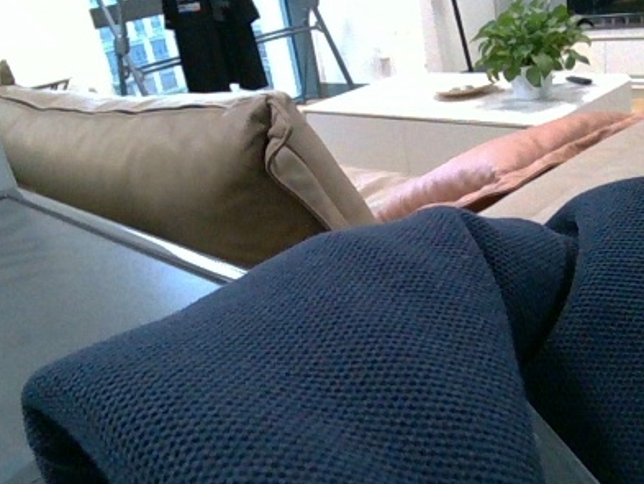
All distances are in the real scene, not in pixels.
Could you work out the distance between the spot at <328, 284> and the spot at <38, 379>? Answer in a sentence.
The 3D distance between the spot at <328, 284> and the spot at <38, 379> comes to 34 millimetres.
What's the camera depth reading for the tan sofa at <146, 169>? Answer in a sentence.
The scene depth at the tan sofa at <146, 169> is 773 millimetres.
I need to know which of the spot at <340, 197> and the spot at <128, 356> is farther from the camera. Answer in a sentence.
Of the pair the spot at <340, 197> and the spot at <128, 356>, the one farther out is the spot at <340, 197>.
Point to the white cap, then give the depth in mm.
I'd need a view that shows the white cap, and this one doesn't.
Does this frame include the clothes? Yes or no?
Yes.
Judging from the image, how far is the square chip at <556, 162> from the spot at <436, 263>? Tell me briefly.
I don't see any square chip in this image.
